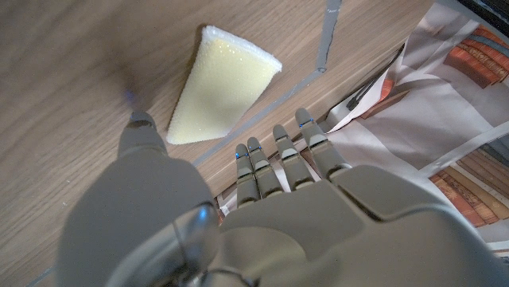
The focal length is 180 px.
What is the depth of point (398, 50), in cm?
35.8
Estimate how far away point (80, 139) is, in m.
0.129
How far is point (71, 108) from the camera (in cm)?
10.9
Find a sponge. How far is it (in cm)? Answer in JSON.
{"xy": [234, 71], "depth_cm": 13.7}
